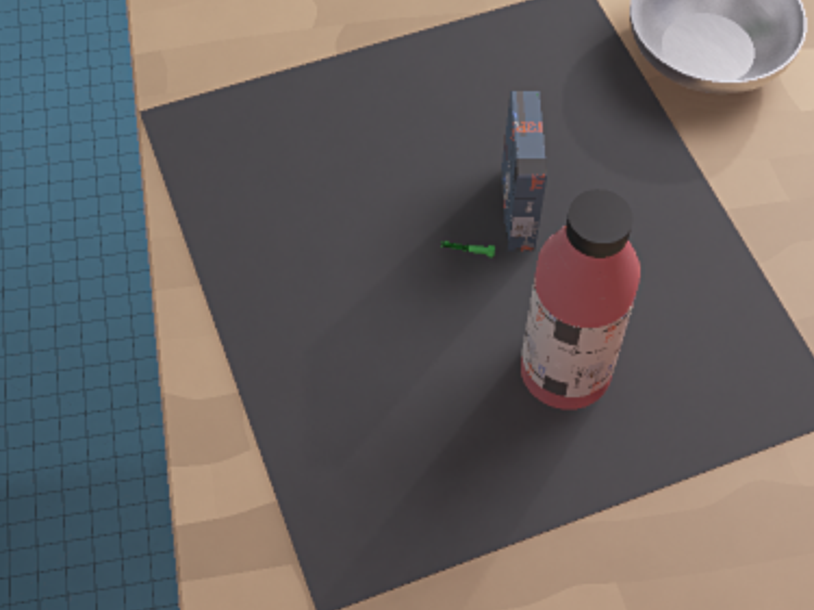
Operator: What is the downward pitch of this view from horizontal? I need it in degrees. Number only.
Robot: 60
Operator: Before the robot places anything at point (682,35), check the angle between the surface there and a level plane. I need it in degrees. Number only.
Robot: 0
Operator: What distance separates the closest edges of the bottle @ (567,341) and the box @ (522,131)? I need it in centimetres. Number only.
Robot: 5.1
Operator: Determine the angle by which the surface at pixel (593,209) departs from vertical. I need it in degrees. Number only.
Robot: 90
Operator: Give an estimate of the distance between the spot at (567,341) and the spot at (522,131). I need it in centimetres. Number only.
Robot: 12.9
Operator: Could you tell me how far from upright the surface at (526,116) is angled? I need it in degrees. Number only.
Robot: 89
